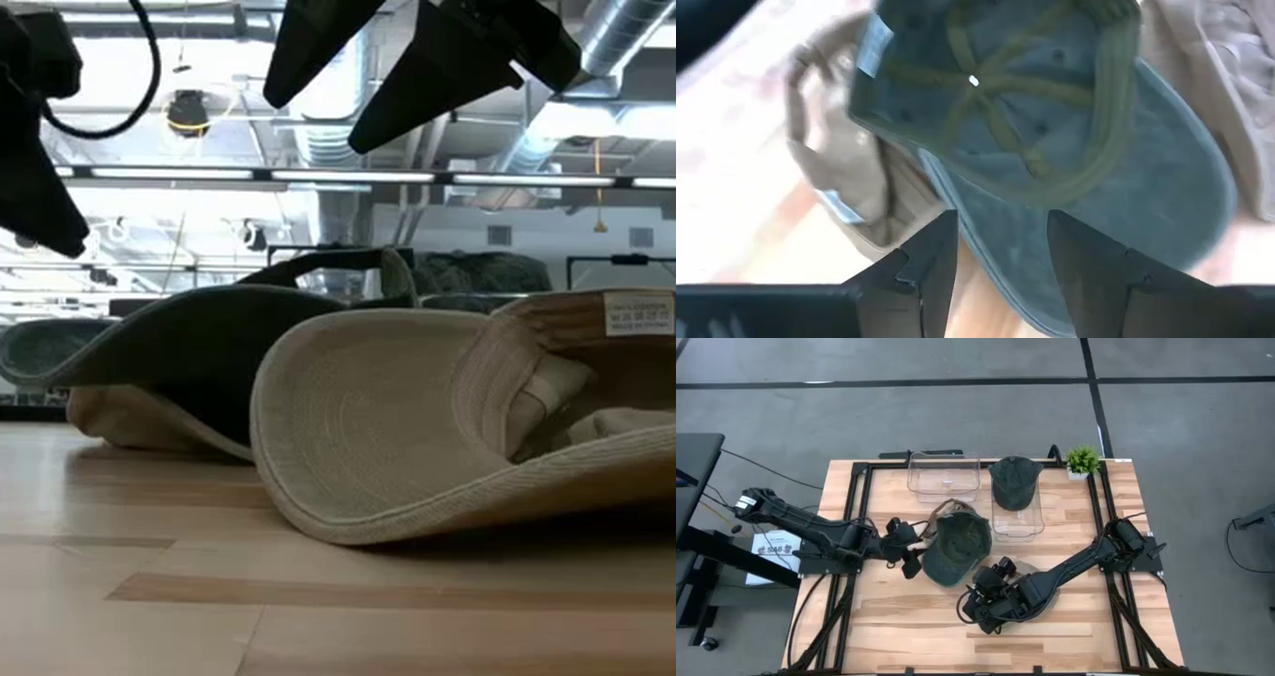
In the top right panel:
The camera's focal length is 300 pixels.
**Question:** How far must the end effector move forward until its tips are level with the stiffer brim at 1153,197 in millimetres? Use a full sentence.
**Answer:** The fingertips would draw level with the stiffer brim at 1153,197 after a forward move of 81 millimetres.

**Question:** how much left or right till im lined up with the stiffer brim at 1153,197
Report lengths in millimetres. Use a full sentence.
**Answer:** The side-to-side move that centers the gripper on the stiffer brim at 1153,197 is 104 millimetres to the right.

